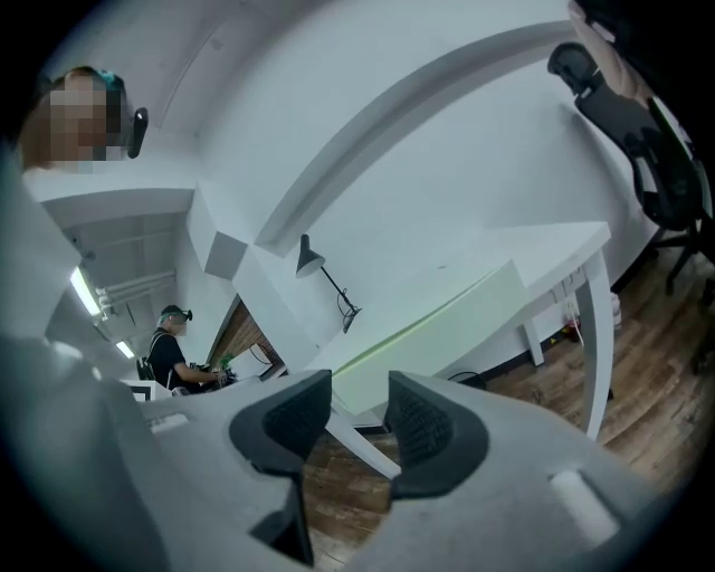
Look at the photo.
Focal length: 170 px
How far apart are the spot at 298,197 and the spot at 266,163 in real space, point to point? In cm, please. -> 28.8
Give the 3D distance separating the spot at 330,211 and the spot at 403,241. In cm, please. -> 43.5
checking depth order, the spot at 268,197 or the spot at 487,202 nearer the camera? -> spot at 487,202
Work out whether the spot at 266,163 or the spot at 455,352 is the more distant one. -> spot at 266,163
